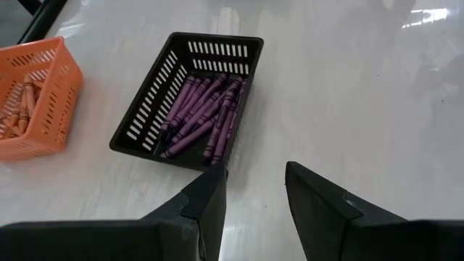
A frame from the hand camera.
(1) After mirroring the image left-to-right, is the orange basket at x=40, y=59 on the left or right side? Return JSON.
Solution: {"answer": "right"}
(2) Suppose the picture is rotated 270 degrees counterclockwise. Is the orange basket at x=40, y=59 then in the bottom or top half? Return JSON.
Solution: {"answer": "top"}
